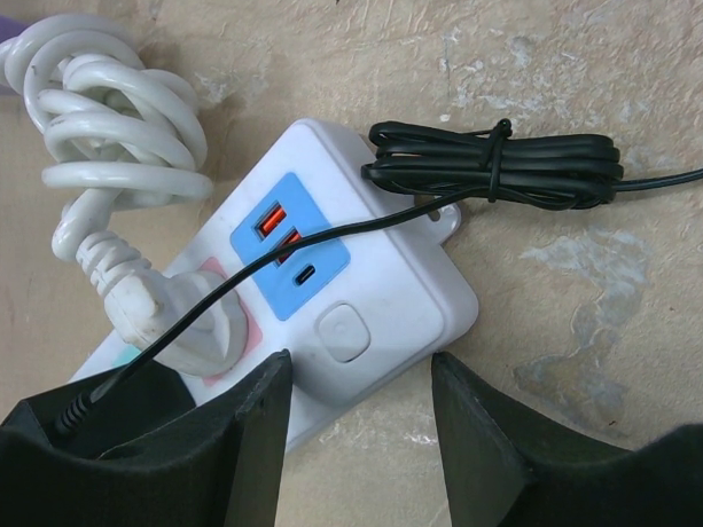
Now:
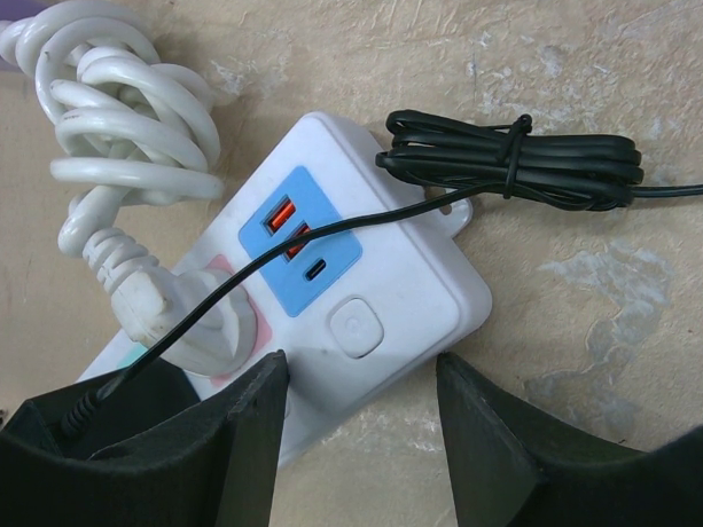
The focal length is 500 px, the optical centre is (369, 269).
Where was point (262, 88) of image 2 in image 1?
[244, 96]
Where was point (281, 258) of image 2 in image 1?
[272, 264]
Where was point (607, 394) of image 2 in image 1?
[594, 377]
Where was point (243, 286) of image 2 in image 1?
[235, 290]
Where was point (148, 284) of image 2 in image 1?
[140, 287]
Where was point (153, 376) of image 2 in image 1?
[146, 377]
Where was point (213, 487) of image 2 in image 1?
on the gripper
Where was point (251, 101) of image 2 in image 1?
[235, 109]
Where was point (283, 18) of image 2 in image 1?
[262, 27]
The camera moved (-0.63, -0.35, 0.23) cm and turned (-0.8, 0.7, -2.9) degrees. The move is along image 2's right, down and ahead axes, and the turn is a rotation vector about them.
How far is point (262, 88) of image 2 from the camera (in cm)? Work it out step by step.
In image 1: (244, 96)
Lens distortion: small
Without the rotation = (244, 96) rotated by (0.8, -0.7, 2.9) degrees = (246, 81)
Disparity in x = 246 - 262 = -16 px
Pixels from centre = 246 - 369 = -123 px
Depth = (focal length * move right - pixels from centre * move ahead) / disparity = (500 * (-0.63) - (-123) * 0.23) / (-16) = (-315 - (-28.29)) / (-16) = -286.71 / (-16) = 17.9 cm
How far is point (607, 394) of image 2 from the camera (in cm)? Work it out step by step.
In image 1: (594, 377)
Lens distortion: small
Without the rotation = (594, 377) rotated by (0.8, -0.7, 2.9) degrees = (581, 380)
Disparity in x = 581 - 607 = -26 px
Pixels from centre = 581 - 369 = 212 px
Depth = (focal length * move right - pixels from centre * move ahead) / disparity = (500 * (-0.63) - 212 * 0.23) / (-26) = (-315 - 48.76) / (-26) = -363.76 / (-26) = 14.0 cm
